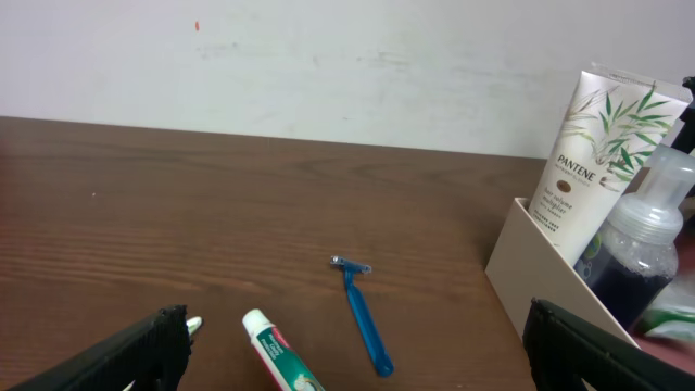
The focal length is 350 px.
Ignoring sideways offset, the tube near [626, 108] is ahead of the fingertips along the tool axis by 163 millimetres.
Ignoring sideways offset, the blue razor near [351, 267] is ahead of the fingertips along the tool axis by 212 millimetres.
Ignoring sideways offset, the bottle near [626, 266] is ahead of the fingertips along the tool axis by 137 millimetres.
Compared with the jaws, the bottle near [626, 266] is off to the right.
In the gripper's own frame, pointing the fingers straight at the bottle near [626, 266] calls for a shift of 202 millimetres right and 87 millimetres down.
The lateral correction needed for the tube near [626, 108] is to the right.
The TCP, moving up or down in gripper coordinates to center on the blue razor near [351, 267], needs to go 145 millimetres down.
